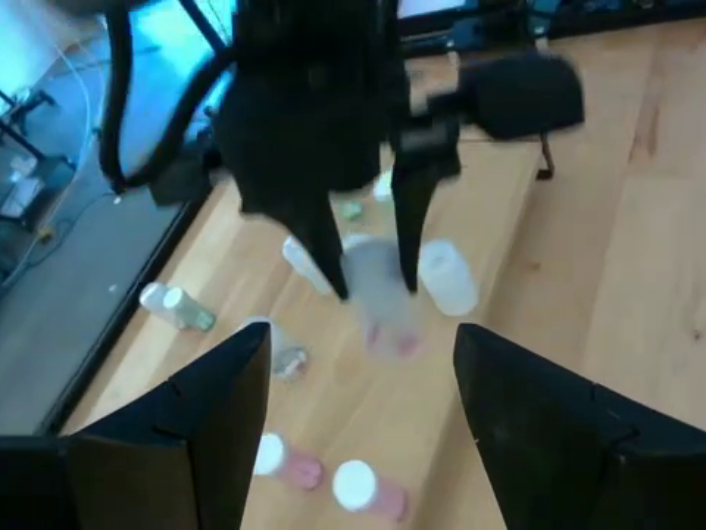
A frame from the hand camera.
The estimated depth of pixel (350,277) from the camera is 25.1 cm.
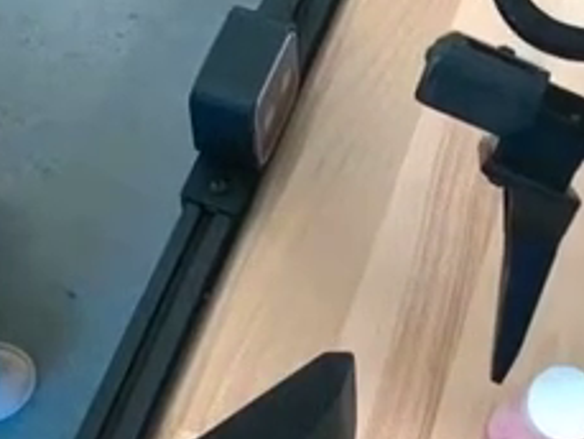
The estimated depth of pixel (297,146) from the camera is 36.8 cm.
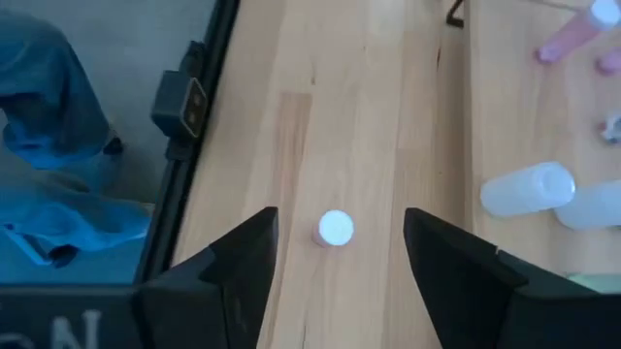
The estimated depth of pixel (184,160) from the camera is 29.3 cm.
